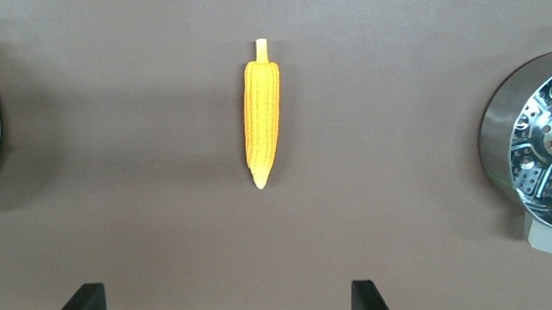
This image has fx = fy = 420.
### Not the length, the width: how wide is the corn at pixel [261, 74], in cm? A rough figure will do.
5 centimetres

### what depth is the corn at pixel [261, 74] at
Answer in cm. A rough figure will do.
55 centimetres

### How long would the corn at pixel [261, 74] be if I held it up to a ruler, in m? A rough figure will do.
0.21 metres

